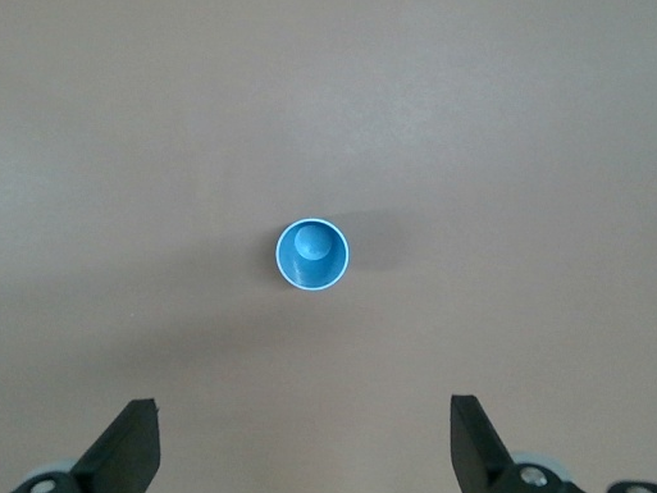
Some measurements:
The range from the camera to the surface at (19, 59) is 604 mm.
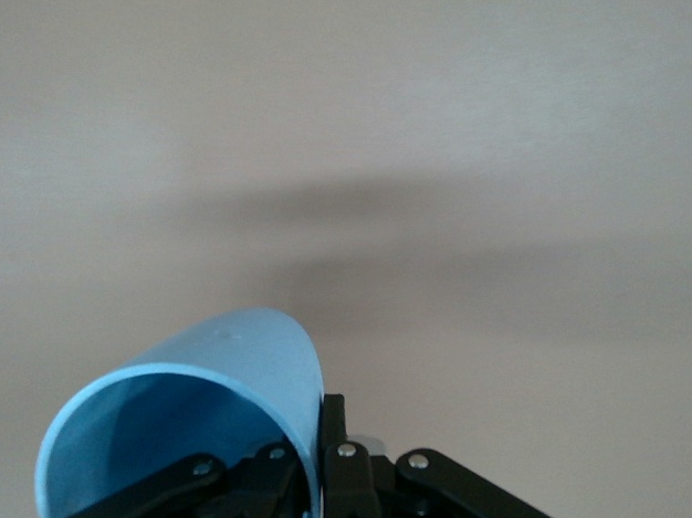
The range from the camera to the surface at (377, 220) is 319 mm.
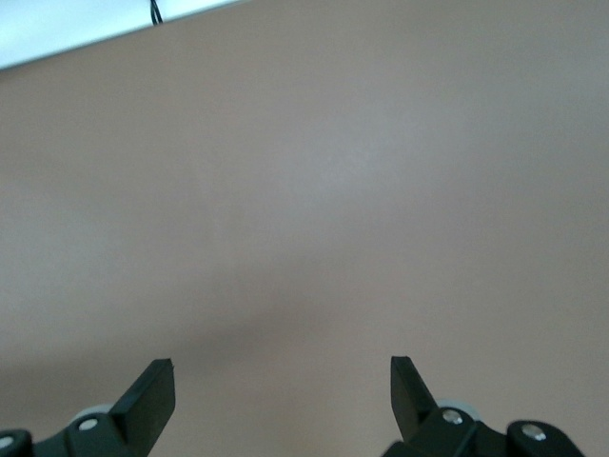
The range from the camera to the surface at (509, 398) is 650 mm.
